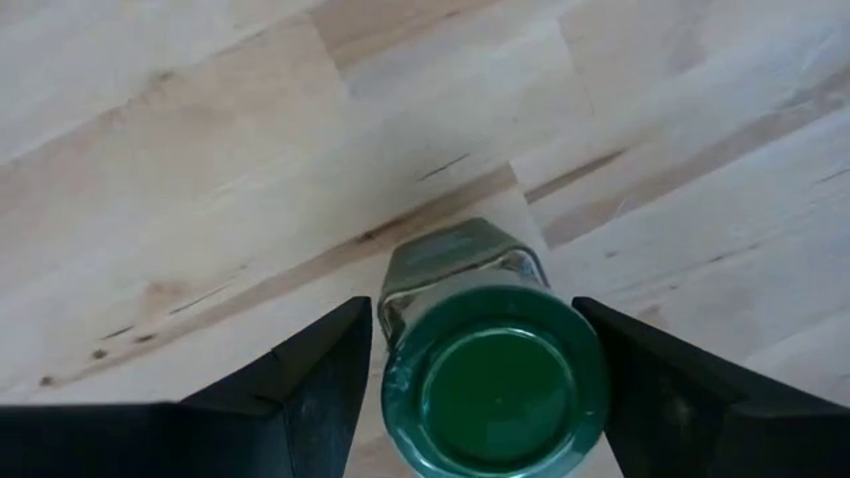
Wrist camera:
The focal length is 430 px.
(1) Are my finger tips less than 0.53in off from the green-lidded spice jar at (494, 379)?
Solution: No
